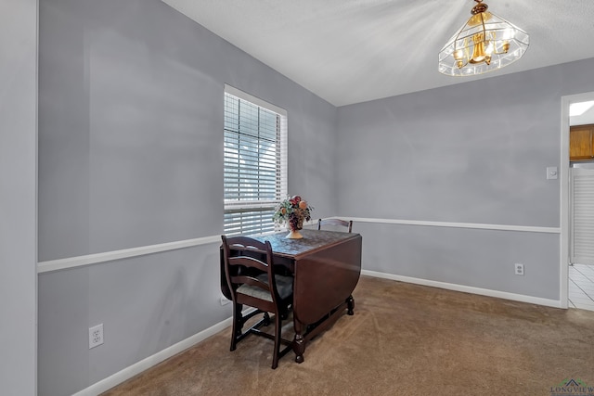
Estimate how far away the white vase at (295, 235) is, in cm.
236.2
